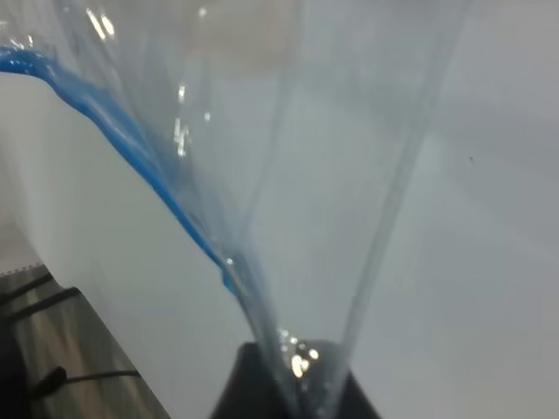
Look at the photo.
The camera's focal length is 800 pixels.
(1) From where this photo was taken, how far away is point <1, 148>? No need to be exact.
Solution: approximately 60 centimetres
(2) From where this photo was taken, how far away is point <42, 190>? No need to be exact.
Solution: approximately 53 centimetres
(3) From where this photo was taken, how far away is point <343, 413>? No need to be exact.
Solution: approximately 9 centimetres
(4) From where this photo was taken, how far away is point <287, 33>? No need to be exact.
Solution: approximately 23 centimetres
